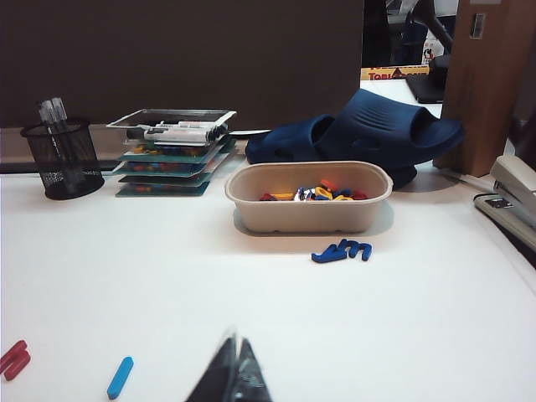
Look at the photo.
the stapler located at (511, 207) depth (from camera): 17 inches
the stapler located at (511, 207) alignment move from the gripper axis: 11 inches to the right / 6 inches down
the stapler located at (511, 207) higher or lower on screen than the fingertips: higher
